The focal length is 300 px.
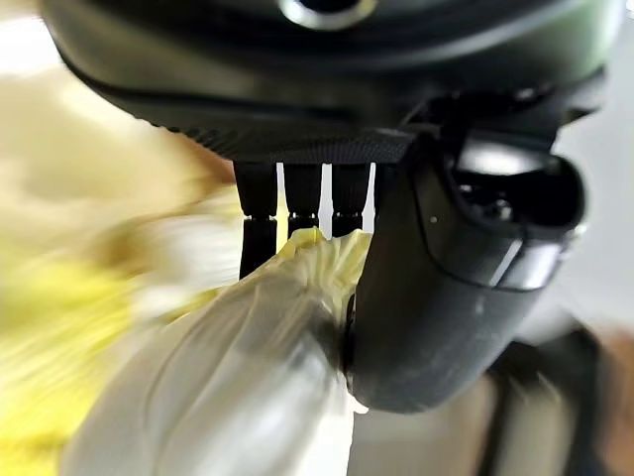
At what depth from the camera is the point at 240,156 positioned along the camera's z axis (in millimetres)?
78

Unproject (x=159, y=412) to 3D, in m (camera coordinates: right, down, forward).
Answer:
(-0.041, 0.039, 0.073)

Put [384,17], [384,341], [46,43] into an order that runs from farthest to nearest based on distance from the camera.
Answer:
[46,43] → [384,341] → [384,17]

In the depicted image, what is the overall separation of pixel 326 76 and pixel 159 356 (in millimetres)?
80

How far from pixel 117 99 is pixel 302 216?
3.78 inches

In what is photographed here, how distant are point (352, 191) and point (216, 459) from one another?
0.108 meters

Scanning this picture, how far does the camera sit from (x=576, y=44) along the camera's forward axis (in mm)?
38

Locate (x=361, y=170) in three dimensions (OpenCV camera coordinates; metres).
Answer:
(0.013, -0.035, 0.131)

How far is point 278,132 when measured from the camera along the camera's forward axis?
61 millimetres

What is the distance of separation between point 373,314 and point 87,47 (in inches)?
2.59

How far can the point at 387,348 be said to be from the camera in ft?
0.214

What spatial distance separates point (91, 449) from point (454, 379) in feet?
0.291

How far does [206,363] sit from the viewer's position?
0.078 m

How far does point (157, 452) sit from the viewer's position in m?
0.068

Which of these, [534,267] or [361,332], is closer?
[534,267]

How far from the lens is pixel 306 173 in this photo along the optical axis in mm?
131

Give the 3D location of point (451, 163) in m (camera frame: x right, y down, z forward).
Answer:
(0.019, -0.014, 0.046)

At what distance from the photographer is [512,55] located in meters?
0.040

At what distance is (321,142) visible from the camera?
2.71 inches

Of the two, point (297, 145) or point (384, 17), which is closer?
point (384, 17)

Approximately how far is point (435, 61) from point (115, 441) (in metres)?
0.103

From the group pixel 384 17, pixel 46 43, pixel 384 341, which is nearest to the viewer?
pixel 384 17

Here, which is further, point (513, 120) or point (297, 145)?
point (297, 145)
